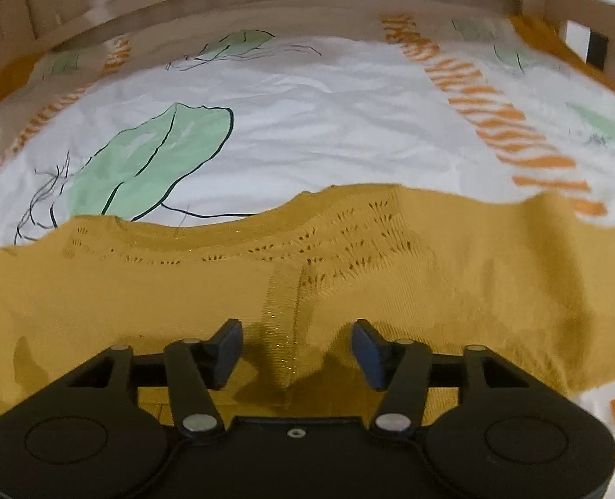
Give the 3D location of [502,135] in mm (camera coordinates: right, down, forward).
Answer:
(220, -128, 305)

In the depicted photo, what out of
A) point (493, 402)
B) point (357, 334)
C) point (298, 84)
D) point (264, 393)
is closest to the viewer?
point (493, 402)

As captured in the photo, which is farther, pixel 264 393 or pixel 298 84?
pixel 298 84

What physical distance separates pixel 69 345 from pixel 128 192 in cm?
17.6

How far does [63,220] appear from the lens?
0.290 m

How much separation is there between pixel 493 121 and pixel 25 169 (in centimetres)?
69.9

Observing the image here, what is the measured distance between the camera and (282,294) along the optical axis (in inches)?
7.19

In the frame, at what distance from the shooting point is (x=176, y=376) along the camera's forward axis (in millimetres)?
75

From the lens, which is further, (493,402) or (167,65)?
(167,65)

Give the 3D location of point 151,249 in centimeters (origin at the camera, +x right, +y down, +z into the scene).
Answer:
(-11.6, 0.0, 22.6)

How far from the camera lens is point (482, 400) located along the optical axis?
6.2 centimetres

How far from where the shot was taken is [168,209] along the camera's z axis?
26.2 centimetres

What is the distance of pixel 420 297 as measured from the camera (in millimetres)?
174

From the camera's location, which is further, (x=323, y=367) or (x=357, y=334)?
(x=323, y=367)

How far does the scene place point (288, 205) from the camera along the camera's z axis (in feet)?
0.774

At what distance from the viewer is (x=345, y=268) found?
0.193m

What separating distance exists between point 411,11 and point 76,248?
104.4 cm

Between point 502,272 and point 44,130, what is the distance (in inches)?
31.92

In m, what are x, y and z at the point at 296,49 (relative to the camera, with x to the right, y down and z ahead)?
(-0.020, -0.408, 0.580)

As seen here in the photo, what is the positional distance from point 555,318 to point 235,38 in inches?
36.05

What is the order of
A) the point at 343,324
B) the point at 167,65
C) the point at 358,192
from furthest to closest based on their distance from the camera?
1. the point at 167,65
2. the point at 358,192
3. the point at 343,324

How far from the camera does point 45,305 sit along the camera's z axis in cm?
19.7

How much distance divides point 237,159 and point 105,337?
19.7 centimetres
